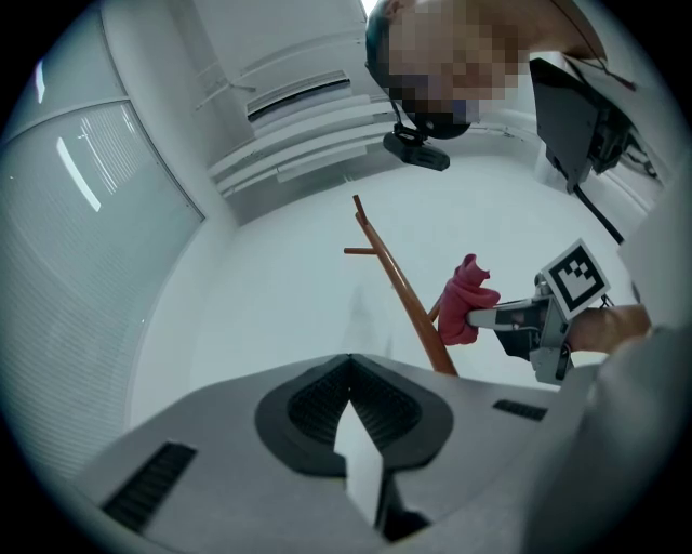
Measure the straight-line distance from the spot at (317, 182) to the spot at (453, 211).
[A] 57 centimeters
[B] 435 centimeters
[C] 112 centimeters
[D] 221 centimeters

[C]

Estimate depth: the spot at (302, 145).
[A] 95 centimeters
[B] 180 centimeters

[A]

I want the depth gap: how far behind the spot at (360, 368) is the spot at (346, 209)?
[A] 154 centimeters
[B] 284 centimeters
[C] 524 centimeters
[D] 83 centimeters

[D]

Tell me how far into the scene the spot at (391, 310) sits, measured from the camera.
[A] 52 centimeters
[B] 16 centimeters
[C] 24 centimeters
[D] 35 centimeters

[A]

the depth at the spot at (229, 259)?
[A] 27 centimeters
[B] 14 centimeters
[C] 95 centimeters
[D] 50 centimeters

[C]

